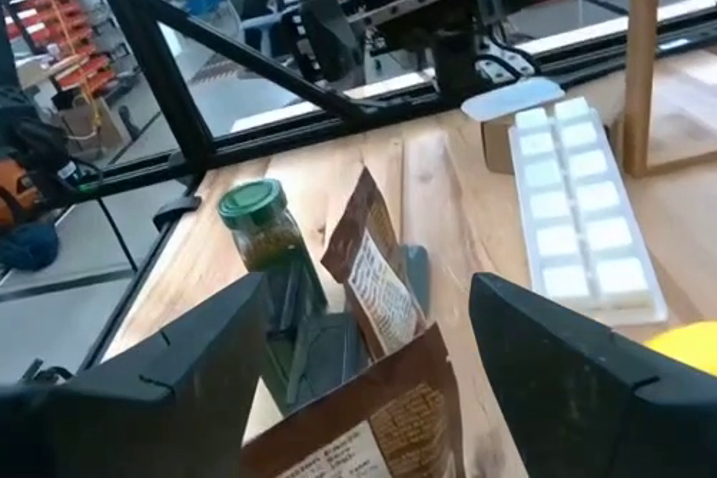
The white ice tray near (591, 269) is on the left or the right of the end effector?
Answer:
Right, I think.
In the direction the gripper is pointing, how far off is the white ice tray? Report lengths in m. Round it.
Answer:
Approximately 0.15 m.
What advance is still needed to bring the fingertips level with the packet near (378, 430)? Report lengths in m. Round it.
Answer:
About 0.02 m.
In the gripper's frame of reference, is the packet near (378, 430) up or down from the jaws' axis, and how much? Report lengths in m. Round it.
Answer:
It's 0.06 m down.
